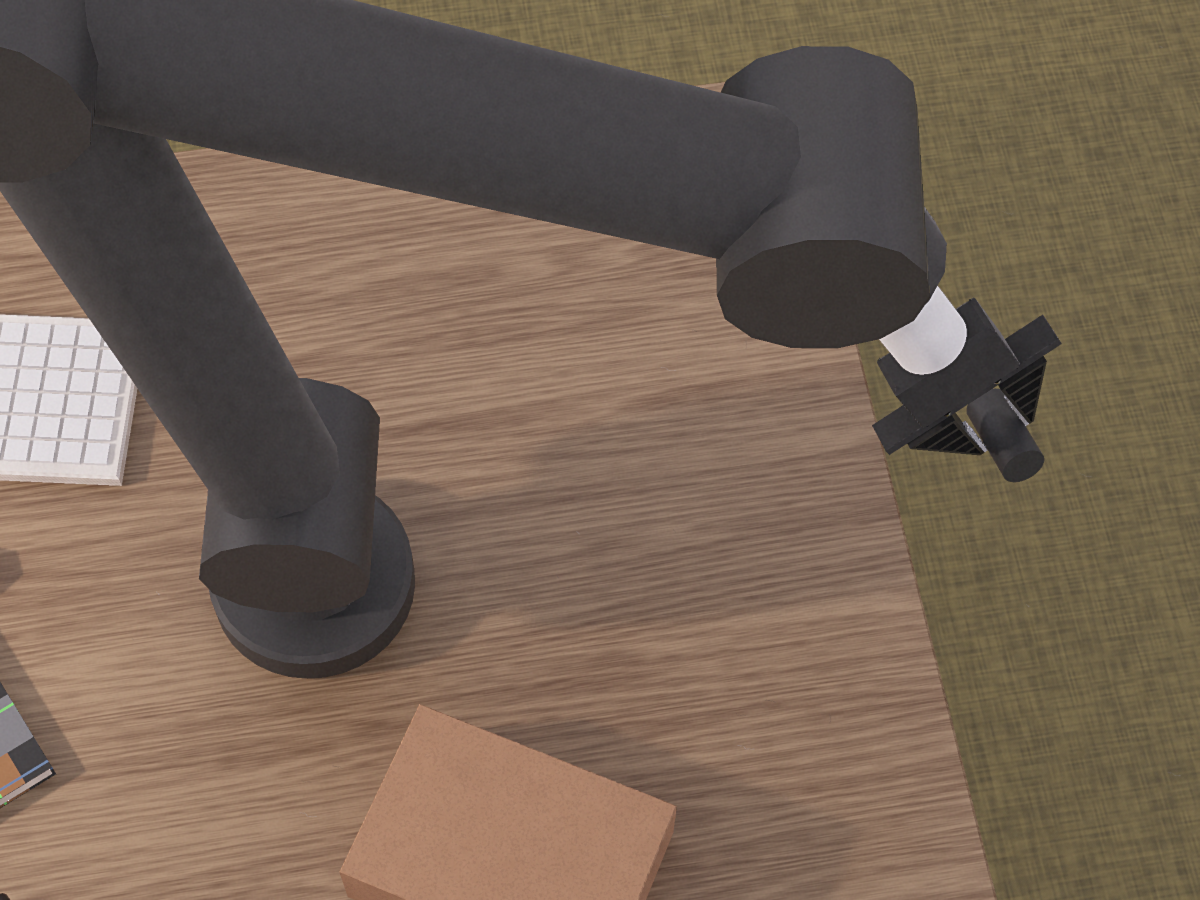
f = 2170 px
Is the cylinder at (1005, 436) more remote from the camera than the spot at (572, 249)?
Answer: no
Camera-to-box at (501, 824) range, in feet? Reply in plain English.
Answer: Close to 4.5 feet.
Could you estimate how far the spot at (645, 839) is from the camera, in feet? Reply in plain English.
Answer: 4.5 feet from the camera.
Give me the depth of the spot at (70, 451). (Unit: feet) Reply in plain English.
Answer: Approximately 5.1 feet.
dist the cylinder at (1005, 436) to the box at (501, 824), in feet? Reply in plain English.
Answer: About 1.3 feet apart.
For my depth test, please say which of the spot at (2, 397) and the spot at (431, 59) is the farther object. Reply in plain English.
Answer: The spot at (2, 397) is the farther one.
